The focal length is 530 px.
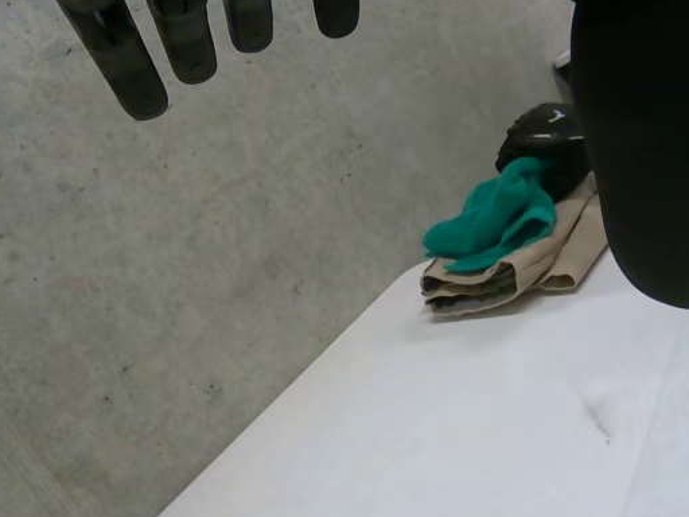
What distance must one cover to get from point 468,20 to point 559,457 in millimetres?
1281

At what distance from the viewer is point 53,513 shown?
0.592m

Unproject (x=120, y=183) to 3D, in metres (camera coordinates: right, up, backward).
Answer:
(-0.303, 0.102, -0.714)

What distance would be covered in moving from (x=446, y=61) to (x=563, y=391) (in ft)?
3.373

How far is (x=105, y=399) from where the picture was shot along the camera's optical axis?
64.8cm

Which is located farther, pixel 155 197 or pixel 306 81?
pixel 306 81

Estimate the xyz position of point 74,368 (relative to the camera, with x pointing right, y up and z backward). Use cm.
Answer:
(-32.1, -13.0, -63.5)

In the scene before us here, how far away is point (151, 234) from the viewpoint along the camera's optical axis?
725 millimetres

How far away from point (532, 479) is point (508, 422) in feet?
0.227

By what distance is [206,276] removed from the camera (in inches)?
30.00

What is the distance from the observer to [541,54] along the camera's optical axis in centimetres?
159.0

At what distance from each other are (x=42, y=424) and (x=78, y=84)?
17.16 inches

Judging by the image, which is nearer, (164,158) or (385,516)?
(385,516)

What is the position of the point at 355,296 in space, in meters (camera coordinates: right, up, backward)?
(0.020, -0.066, -0.924)

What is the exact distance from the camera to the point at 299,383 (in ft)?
2.592

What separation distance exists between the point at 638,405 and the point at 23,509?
61.0 cm

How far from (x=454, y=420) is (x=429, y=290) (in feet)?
0.772

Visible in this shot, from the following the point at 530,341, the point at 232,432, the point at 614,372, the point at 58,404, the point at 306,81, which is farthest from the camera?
the point at 306,81

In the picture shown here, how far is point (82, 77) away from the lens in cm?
71.2

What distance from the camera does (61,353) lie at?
62.9 centimetres

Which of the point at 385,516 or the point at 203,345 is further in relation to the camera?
the point at 203,345

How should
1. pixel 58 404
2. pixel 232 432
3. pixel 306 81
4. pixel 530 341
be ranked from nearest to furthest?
pixel 530 341 → pixel 58 404 → pixel 232 432 → pixel 306 81

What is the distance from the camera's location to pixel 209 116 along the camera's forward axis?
0.820m
